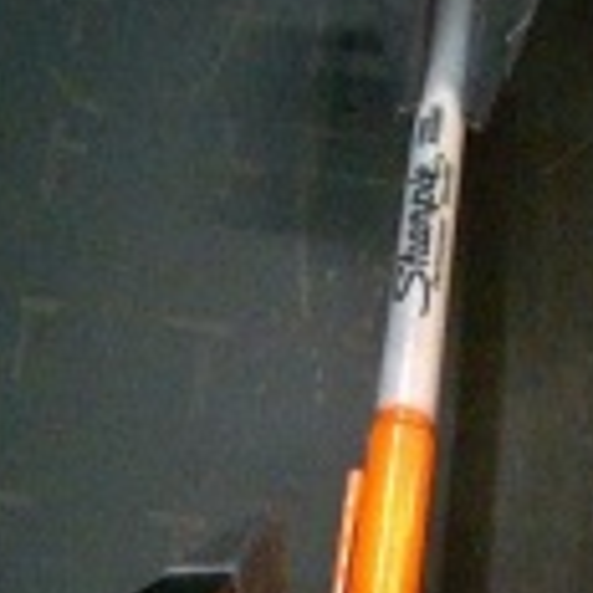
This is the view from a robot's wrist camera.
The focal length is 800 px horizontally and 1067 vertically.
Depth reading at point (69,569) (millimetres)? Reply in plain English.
It's 202 mm away.
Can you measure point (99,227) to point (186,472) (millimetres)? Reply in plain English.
I'd say 57 mm.
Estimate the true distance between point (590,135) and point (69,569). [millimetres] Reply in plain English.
I'd say 159 mm.
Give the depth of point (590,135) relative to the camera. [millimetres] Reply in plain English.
Depth: 213 mm.
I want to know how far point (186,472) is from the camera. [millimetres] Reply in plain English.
About 204 mm from the camera.
